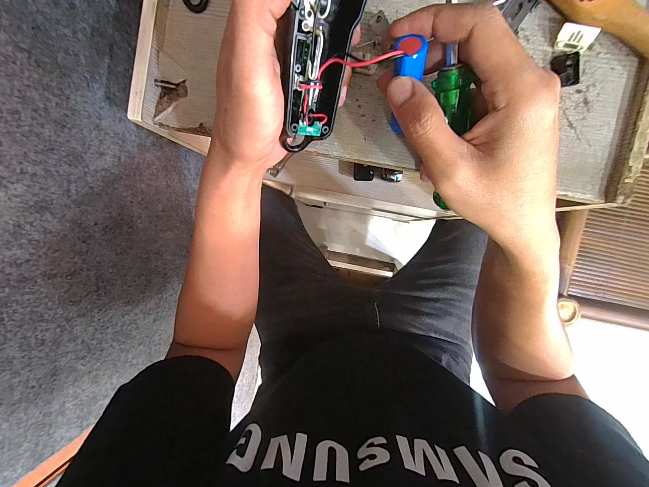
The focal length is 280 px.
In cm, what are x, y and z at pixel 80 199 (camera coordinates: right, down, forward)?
(-27.0, -4.8, 30.7)

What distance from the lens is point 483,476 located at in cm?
21.2

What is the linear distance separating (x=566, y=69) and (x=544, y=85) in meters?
0.106

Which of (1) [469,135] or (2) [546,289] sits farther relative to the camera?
(2) [546,289]

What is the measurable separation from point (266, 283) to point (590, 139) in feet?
1.550

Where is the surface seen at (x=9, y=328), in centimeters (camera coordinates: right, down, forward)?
(-29.6, 8.0, 26.1)

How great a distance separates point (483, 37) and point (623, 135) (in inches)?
6.21

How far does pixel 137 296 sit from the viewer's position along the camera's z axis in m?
0.412

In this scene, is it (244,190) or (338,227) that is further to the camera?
(338,227)

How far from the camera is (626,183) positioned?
0.654 feet

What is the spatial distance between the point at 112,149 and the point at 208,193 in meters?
0.217

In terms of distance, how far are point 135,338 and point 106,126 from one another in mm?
305

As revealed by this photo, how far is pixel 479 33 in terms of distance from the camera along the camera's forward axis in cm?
13.7

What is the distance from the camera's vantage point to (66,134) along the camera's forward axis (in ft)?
0.915

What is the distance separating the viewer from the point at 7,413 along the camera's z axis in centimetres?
27.5

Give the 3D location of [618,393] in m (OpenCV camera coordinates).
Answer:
(1.046, 0.533, 0.991)

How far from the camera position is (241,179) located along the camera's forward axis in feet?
0.676

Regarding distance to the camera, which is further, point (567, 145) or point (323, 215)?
point (323, 215)

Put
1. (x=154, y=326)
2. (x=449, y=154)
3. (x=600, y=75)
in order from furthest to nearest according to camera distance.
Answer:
(x=154, y=326) → (x=600, y=75) → (x=449, y=154)

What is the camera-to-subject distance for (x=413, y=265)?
22.68 inches

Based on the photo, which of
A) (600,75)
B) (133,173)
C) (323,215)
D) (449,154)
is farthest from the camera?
(323,215)

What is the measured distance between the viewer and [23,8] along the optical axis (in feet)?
0.753

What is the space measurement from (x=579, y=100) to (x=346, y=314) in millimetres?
402
